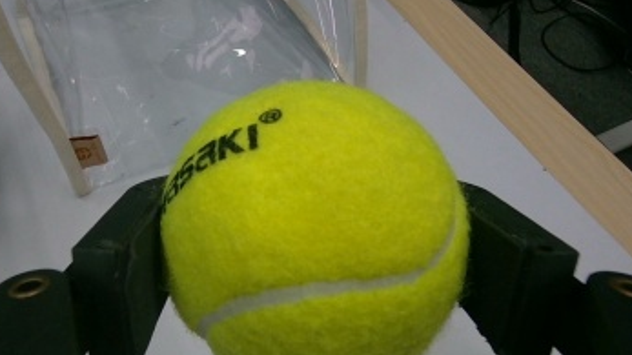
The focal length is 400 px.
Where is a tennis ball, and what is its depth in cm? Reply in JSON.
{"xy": [316, 212], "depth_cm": 6.3}
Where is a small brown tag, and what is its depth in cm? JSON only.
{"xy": [88, 144], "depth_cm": 25.3}
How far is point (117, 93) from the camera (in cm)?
33.9
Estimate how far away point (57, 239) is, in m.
0.273
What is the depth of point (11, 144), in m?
0.306
